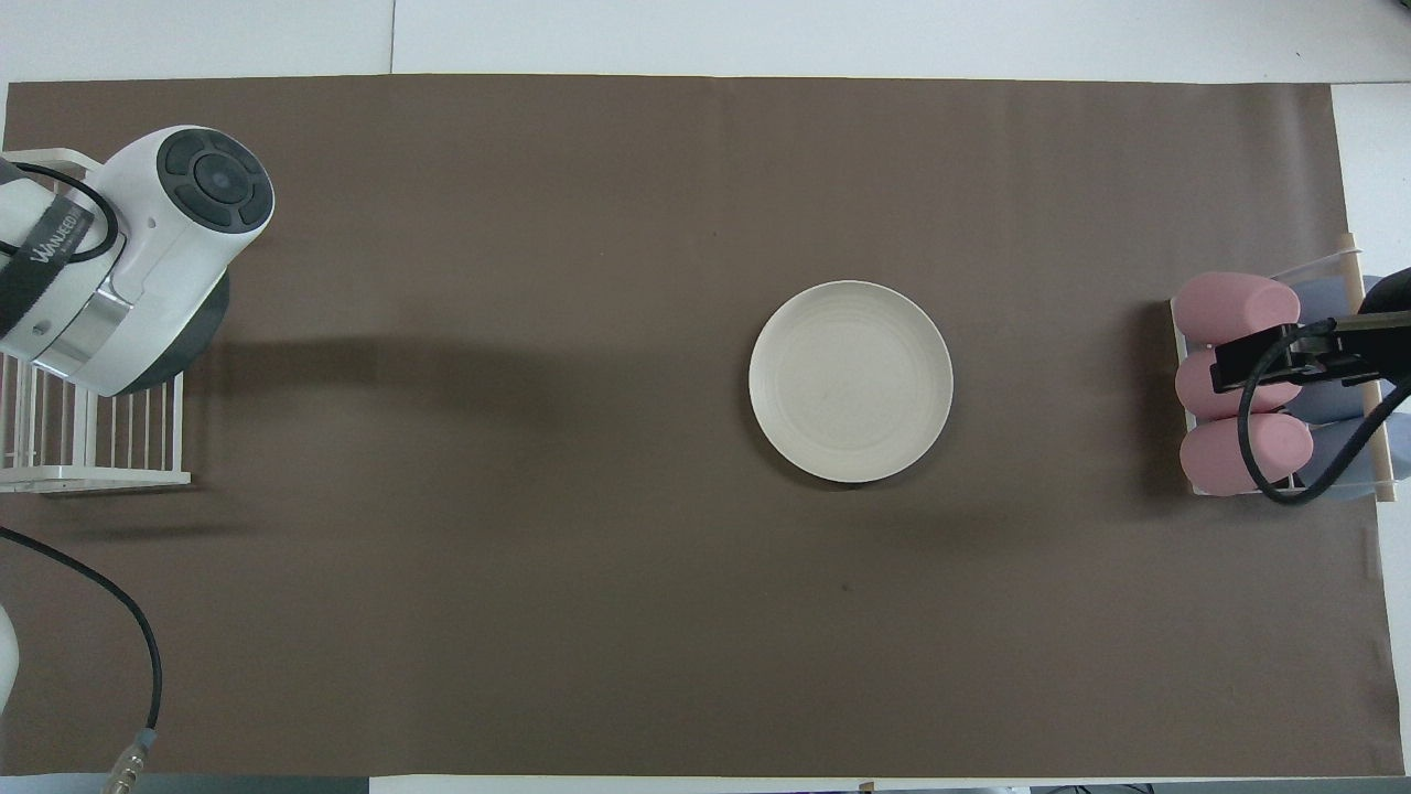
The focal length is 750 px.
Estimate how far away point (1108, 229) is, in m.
0.879
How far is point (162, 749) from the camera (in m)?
0.810
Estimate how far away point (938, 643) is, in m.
0.829
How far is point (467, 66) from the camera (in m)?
0.896
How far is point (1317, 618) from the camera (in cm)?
82.9
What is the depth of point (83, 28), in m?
0.917
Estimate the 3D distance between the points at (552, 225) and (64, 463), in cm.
51.8
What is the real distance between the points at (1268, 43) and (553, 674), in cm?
112.0
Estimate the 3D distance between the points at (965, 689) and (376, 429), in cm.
71.0
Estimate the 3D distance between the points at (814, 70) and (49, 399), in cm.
86.4
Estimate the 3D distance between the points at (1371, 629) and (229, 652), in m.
1.237
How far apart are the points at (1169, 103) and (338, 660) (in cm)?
113.7
